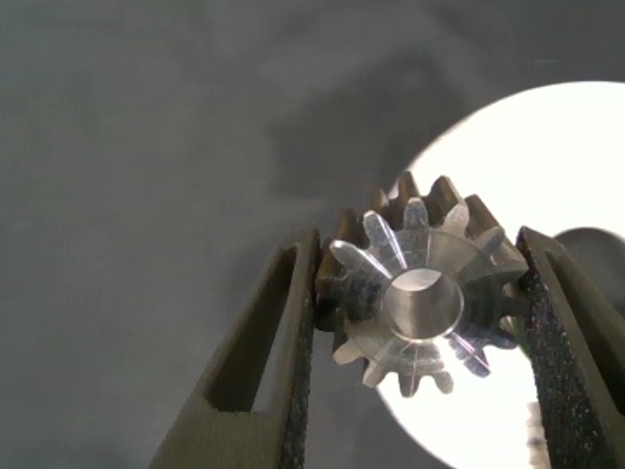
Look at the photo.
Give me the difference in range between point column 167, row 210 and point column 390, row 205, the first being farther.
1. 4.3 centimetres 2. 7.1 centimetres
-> 2. 7.1 centimetres
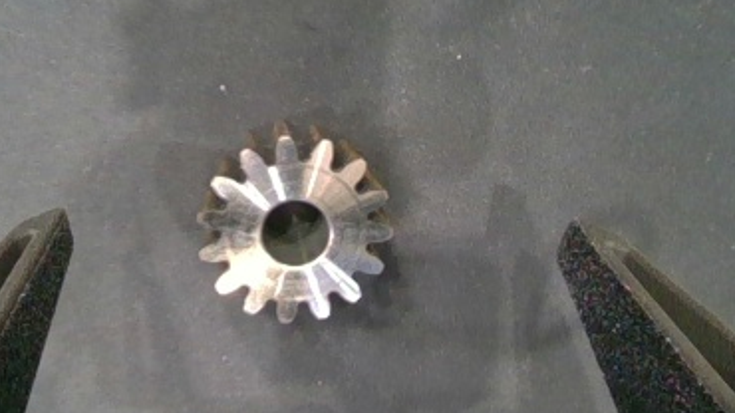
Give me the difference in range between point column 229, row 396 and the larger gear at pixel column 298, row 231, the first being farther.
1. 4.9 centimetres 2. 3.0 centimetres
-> 2. 3.0 centimetres
